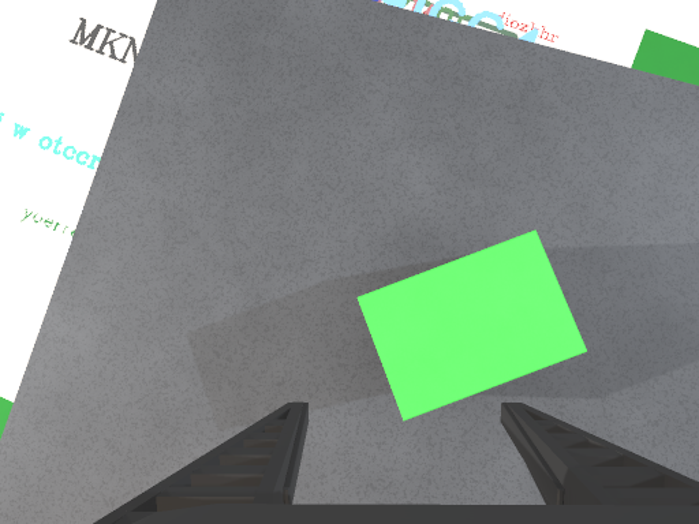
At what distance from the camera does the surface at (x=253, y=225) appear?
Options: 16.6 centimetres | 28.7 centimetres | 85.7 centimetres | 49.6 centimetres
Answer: 28.7 centimetres
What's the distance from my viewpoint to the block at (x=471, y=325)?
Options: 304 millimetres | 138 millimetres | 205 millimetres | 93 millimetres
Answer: 205 millimetres
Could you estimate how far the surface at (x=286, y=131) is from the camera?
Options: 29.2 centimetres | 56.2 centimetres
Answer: 29.2 centimetres
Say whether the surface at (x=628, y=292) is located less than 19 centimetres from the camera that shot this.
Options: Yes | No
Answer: No
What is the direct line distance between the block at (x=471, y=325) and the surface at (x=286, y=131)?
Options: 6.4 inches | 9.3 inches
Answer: 6.4 inches
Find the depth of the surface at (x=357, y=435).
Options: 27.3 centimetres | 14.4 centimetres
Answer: 27.3 centimetres
